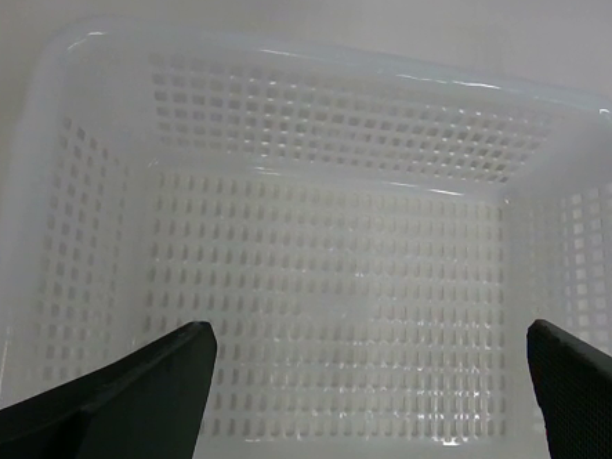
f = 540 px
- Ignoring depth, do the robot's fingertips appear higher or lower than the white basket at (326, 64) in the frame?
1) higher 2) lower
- 2) lower
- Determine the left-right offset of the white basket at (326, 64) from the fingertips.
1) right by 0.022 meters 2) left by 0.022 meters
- 2) left by 0.022 meters
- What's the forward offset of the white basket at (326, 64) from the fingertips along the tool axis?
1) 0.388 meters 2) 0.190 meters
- 2) 0.190 meters
